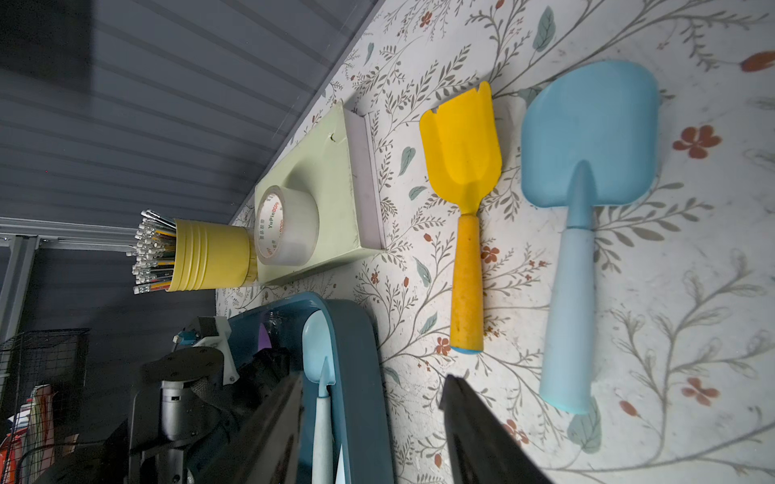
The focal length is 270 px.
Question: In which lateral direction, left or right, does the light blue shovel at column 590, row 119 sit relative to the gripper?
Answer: The light blue shovel at column 590, row 119? right.

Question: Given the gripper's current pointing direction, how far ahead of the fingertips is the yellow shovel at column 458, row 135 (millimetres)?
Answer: 193 mm along the approach axis.

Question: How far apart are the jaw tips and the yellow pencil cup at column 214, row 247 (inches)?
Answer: My estimate: 17.4 in.

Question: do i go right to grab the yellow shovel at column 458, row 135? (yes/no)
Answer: yes

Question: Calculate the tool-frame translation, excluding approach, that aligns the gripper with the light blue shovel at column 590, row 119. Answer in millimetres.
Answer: The sideways and vertical offset from the gripper's axis to the light blue shovel at column 590, row 119 is 138 mm right and 73 mm up.

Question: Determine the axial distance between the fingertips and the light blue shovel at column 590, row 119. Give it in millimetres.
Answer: That'd be 128 mm.

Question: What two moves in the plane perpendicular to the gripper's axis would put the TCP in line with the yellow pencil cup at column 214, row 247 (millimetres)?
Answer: The gripper should go 269 mm left and 126 mm down.

